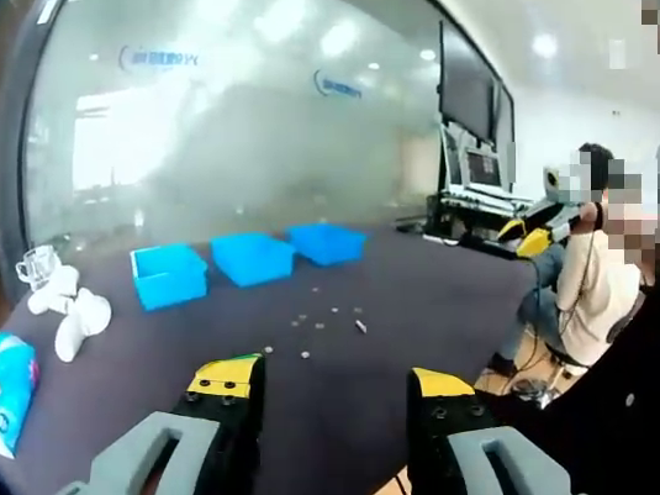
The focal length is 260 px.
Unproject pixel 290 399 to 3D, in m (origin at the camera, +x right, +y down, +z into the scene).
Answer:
(-0.036, 0.136, 0.206)

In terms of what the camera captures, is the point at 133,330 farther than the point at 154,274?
No

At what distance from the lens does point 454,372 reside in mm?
236

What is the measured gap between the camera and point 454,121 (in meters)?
0.760

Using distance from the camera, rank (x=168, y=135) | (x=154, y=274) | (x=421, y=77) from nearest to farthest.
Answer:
(x=154, y=274) < (x=168, y=135) < (x=421, y=77)

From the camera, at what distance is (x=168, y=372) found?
0.213 metres

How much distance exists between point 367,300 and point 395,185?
896mm

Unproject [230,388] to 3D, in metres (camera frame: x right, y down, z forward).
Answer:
(-0.034, 0.048, 0.075)

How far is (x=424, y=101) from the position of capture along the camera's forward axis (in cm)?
119.2

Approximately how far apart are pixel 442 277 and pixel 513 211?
49.9cm

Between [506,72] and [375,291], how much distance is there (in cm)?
324.5

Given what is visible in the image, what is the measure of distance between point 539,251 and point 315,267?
1.384 feet

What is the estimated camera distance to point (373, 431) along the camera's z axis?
172 millimetres

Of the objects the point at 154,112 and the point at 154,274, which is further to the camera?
the point at 154,112

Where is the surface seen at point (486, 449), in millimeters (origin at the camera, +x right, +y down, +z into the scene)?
(45, 59, 48)

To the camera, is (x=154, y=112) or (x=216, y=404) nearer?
(x=216, y=404)

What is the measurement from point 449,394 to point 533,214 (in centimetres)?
40.2

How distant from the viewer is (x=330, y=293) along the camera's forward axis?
0.427m

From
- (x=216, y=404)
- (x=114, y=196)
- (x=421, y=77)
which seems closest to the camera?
(x=216, y=404)

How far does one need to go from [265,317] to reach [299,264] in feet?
0.730

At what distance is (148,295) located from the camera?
0.314 m

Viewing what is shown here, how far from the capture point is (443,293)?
1.423 ft

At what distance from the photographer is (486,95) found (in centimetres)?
93.2
